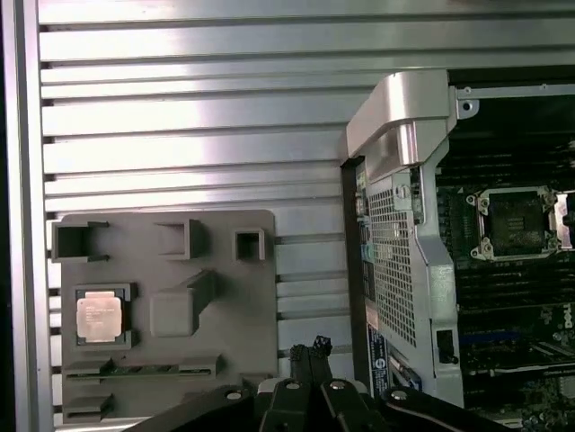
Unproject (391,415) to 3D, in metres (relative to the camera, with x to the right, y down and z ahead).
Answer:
(0.031, 0.057, 0.104)

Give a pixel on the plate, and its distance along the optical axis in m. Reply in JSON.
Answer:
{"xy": [252, 297], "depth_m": 0.369}

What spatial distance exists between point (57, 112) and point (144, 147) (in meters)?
0.10

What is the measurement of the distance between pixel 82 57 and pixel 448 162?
1.318 ft

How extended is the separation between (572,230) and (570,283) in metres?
0.06

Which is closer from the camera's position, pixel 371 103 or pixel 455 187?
pixel 371 103

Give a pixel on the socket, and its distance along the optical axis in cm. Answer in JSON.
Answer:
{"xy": [519, 220], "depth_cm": 36.9}

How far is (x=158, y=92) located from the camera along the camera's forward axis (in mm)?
377

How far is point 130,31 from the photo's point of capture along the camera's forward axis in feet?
1.24

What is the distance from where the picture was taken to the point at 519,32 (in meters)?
0.39

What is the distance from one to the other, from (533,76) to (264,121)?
0.788ft

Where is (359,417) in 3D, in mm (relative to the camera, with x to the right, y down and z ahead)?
(19, 51, 93)

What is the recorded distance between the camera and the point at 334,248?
1.249 ft

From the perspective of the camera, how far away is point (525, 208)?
14.53 inches

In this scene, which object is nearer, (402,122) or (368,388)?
(402,122)

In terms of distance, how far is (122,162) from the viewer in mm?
373

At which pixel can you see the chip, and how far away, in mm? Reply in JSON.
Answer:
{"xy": [97, 317], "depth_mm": 346}

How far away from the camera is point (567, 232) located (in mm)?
360

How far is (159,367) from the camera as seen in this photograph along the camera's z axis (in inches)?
13.96

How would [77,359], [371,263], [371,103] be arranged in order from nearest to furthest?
[371,103] → [371,263] → [77,359]
